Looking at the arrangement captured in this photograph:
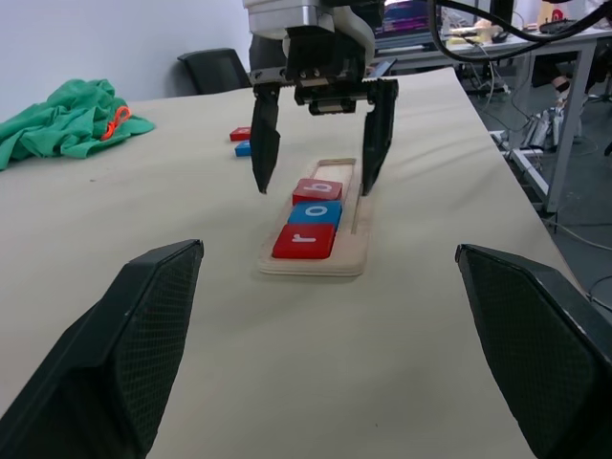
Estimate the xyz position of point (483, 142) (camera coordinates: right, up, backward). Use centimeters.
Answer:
(15.9, 8.1, -33.5)

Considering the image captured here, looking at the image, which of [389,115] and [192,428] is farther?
[389,115]

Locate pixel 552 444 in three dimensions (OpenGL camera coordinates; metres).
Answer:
(0.043, -0.037, -0.064)

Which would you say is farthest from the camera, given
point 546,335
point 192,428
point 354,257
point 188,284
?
point 354,257

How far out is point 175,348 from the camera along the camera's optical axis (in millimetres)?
78

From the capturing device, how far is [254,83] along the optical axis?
0.810 feet

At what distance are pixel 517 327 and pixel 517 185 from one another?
0.215 m

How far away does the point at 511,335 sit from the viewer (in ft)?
0.247

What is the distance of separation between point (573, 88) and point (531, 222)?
48.19 inches

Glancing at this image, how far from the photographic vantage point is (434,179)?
268 mm

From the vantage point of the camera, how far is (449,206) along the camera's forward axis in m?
0.238

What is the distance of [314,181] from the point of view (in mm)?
256

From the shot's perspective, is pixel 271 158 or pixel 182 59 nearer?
pixel 271 158

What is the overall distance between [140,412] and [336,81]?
0.215 meters

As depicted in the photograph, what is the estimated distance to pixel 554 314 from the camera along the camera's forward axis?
2.51 inches

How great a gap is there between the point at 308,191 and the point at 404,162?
0.341 ft

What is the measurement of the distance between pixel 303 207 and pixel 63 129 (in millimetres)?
416

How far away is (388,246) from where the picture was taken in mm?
210

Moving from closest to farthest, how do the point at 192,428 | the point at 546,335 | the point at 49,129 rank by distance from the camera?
the point at 546,335 < the point at 192,428 < the point at 49,129

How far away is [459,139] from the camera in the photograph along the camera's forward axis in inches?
13.78

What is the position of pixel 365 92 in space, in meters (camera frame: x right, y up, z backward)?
(0.038, 0.088, -0.237)

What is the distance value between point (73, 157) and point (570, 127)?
1.359 m

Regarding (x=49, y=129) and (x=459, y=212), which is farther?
(x=49, y=129)
